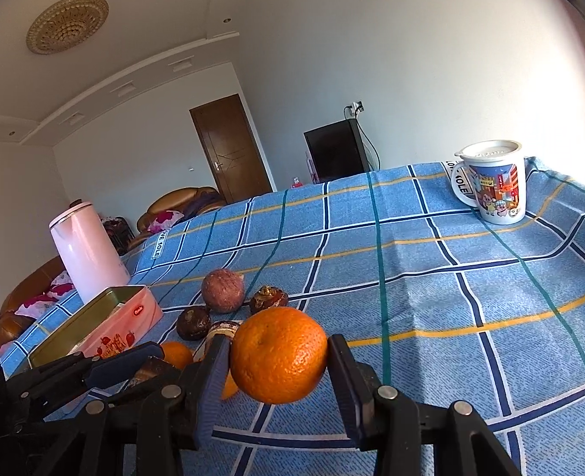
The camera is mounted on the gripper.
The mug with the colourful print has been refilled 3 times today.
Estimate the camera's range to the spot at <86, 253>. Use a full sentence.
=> Along the camera's viewing axis, the spot at <86, 253> is 17.0 inches out.
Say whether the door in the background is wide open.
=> No, the door in the background is closed.
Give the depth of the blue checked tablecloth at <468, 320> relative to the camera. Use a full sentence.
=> The z-distance from the camera to the blue checked tablecloth at <468, 320> is 6.3 inches.
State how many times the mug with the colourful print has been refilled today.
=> The mug has been refilled 3 times today.
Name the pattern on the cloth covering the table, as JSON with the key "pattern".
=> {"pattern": "checked"}
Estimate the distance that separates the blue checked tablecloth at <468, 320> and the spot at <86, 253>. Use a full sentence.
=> The Euclidean distance from the blue checked tablecloth at <468, 320> to the spot at <86, 253> measures 24.6 inches.
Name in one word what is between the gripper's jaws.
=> Orange
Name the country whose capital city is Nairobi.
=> Nairobi is the capital city of Kenya.
